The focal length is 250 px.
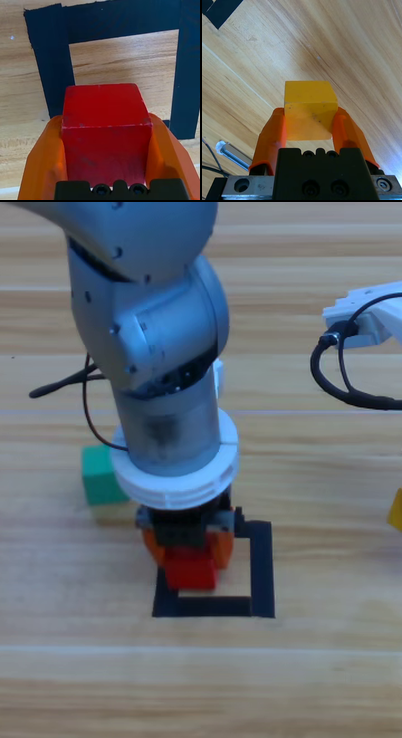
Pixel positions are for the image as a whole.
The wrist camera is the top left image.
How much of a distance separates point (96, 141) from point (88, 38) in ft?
0.197

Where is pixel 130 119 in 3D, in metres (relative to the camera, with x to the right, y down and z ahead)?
(0.014, 0.009, 0.111)

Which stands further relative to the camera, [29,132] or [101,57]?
[29,132]

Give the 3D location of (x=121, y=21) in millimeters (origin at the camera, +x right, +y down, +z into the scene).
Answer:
(11, -42, 136)

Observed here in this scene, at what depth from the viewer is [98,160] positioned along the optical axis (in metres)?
0.116

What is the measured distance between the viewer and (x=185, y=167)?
0.096 m

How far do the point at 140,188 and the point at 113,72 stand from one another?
0.274 feet

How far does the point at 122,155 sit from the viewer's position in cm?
11.5

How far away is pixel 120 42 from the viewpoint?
141 millimetres

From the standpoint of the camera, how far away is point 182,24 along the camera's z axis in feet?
0.460

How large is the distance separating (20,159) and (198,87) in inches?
5.26

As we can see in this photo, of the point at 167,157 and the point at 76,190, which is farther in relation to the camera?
the point at 167,157

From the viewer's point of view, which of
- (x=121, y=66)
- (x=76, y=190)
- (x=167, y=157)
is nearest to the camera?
(x=76, y=190)

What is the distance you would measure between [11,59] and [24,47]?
0.035 ft

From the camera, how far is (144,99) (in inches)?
6.40

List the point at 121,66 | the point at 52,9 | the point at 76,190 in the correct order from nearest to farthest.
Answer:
the point at 76,190, the point at 52,9, the point at 121,66

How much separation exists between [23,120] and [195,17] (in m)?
0.121

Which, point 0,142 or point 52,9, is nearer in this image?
point 52,9

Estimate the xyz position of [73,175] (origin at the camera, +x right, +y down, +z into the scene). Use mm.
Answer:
(-13, 37, 119)

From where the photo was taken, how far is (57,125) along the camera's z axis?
12.2 cm

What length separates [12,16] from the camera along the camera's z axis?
0.420 feet

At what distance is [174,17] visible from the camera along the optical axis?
0.452 feet

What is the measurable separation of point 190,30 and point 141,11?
31 mm
